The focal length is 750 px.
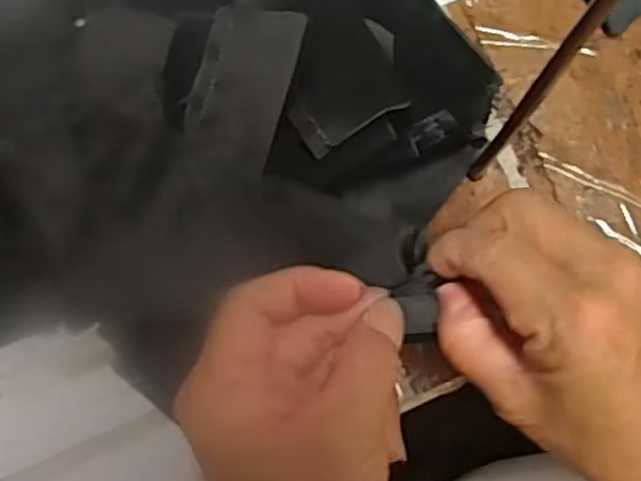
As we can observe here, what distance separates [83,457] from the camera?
39.0 cm

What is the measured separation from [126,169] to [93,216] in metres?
0.027

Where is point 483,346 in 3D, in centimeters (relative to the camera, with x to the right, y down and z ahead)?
(5.7, 3.6, 25.7)

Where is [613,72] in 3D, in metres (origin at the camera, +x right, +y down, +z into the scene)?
(0.156, -0.089, 0.380)

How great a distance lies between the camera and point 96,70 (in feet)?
1.248

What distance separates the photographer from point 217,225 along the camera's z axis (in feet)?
1.124

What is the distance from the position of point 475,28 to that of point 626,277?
7.65 inches

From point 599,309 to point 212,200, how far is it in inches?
7.31

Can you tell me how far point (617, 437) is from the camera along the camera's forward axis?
235mm

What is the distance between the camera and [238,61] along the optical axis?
1.181ft

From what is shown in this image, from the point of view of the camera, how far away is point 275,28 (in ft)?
1.152

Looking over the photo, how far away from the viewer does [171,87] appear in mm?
368

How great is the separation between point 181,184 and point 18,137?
0.309 feet

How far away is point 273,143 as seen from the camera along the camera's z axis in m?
0.342

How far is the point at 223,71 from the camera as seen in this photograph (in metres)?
0.364

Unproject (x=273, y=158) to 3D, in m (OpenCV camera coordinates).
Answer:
(-0.020, -0.038, 0.341)
